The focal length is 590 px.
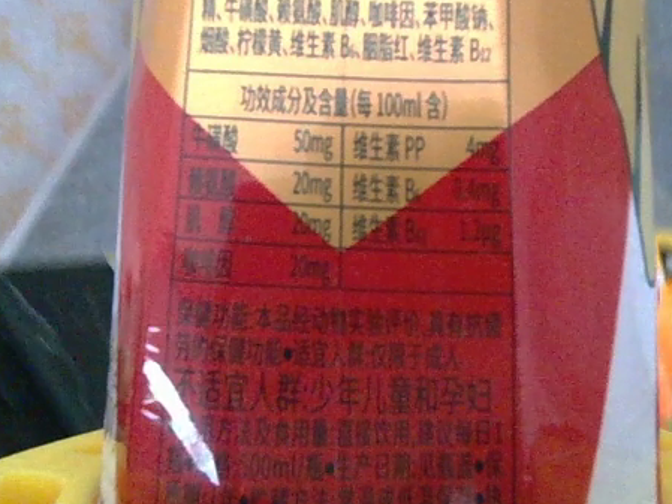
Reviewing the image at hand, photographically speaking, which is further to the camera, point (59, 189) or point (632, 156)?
point (59, 189)

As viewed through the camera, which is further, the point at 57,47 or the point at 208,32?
the point at 57,47

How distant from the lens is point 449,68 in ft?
0.200

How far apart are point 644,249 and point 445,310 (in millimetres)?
23

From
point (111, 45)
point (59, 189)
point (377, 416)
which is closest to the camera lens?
point (377, 416)

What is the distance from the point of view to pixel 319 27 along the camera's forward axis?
0.201ft

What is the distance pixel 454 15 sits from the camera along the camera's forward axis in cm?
6.1

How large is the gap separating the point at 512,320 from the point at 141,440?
0.039m

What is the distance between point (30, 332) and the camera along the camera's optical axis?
16.3cm

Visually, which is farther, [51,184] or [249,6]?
[51,184]

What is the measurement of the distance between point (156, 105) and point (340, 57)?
0.020 m

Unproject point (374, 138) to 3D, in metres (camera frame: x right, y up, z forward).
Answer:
(0.004, 0.012, 0.061)

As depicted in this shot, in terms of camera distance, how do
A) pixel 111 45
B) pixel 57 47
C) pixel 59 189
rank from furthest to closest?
pixel 111 45 → pixel 57 47 → pixel 59 189

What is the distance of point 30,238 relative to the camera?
60.0 centimetres

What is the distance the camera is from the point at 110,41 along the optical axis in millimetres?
747

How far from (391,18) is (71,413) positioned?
5.72 inches

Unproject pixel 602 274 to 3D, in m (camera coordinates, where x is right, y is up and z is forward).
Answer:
(0.028, -0.002, 0.059)

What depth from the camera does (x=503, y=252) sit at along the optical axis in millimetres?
60

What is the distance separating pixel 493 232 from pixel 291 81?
26 millimetres

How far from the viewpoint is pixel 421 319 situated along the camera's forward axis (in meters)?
0.059

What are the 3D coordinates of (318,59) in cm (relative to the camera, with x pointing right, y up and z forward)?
(-0.2, 2.0, 6.1)

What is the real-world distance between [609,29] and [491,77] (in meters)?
0.015

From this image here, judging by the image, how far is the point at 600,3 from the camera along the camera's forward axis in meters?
0.061
